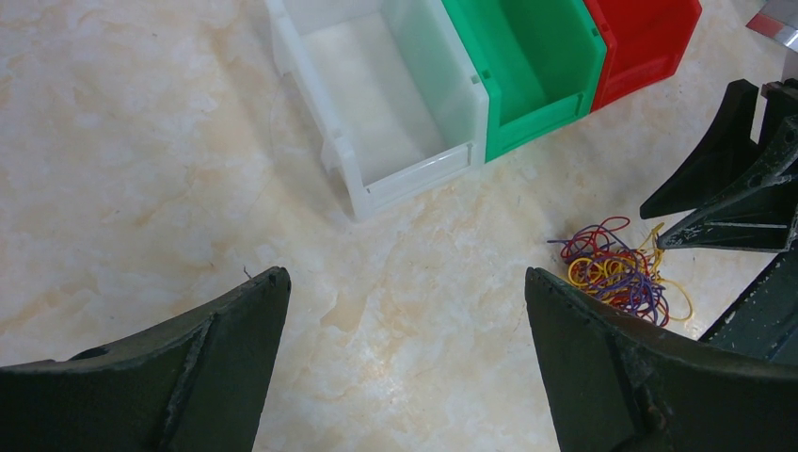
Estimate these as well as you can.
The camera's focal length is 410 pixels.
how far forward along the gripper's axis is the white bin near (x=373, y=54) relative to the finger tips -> The remaining forward travel before the fingers are even with the white bin near (x=373, y=54) is 272 millimeters.
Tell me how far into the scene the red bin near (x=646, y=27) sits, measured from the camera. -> The distance from the camera to the red bin near (x=646, y=27) is 404 millimeters.
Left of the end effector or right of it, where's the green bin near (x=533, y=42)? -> Relative to the gripper, the green bin near (x=533, y=42) is on the right.
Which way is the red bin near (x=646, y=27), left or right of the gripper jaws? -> Horizontally, the red bin near (x=646, y=27) is offset from the gripper to the right.
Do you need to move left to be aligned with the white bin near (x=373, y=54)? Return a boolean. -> true
